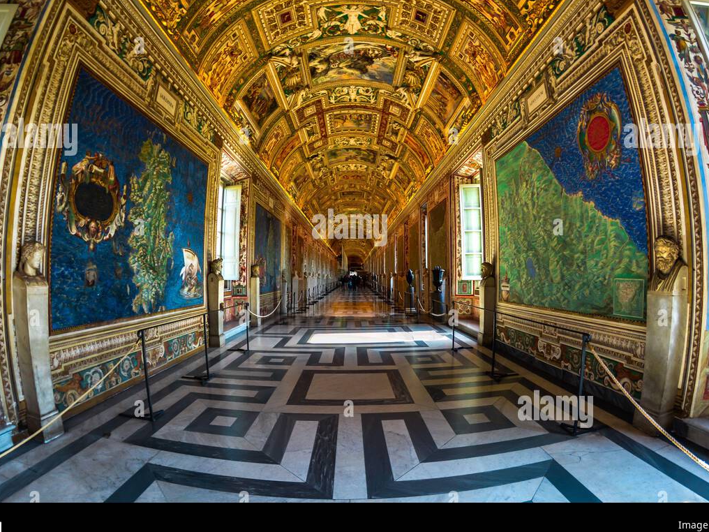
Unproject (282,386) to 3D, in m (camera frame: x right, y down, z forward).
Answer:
(-1.25, 2.06, 5.27)

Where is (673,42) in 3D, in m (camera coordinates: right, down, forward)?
(3.80, -2.67, 3.69)

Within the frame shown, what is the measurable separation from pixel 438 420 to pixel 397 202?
18650 millimetres

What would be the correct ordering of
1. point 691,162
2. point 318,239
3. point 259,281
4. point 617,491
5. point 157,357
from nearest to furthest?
point 617,491 → point 691,162 → point 157,357 → point 259,281 → point 318,239

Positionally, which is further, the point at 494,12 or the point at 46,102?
the point at 494,12

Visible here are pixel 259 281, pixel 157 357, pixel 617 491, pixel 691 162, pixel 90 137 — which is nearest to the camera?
pixel 617 491

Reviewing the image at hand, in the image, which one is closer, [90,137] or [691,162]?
[691,162]

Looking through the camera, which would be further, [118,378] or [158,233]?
[158,233]

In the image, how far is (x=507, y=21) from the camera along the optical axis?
621cm

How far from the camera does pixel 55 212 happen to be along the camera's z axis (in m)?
3.82

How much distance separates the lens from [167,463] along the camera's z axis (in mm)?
2997

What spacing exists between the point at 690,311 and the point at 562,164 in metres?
2.88

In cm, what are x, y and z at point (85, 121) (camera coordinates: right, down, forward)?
(-381, -205, 422)

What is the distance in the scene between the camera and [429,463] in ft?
9.90

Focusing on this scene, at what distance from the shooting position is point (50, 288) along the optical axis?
3771 mm

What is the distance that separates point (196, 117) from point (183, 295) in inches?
164

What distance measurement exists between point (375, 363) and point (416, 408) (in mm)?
2313

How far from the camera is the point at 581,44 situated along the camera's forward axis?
4853 mm

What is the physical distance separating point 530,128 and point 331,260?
34.7m

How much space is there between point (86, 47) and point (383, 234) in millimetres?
24610

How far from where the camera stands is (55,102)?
12.2ft

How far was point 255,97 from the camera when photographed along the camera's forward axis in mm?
9505

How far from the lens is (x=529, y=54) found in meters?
5.93
